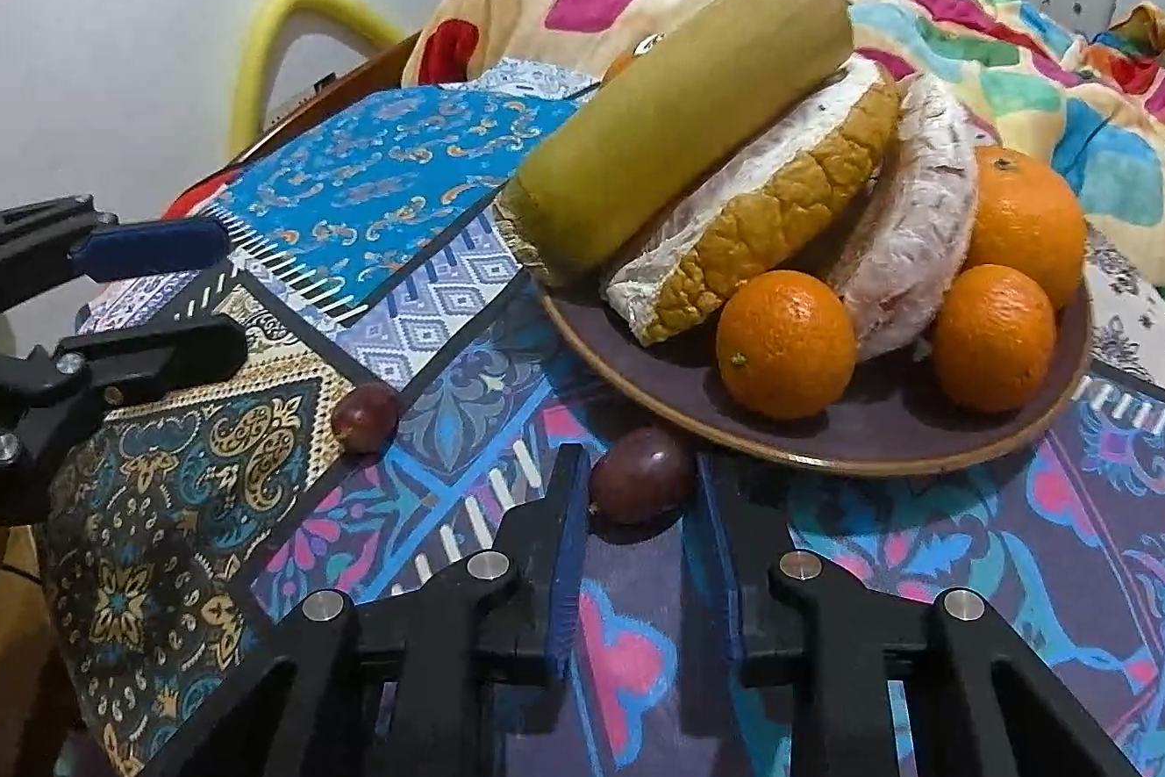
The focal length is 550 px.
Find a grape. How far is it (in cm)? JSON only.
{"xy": [638, 475], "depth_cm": 11.3}
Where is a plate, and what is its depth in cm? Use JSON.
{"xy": [871, 434], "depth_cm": 11.9}
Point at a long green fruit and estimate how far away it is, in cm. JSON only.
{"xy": [688, 119], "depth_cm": 12.8}
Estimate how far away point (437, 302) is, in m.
0.178
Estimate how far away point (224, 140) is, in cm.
87.3
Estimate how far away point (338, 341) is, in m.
0.168
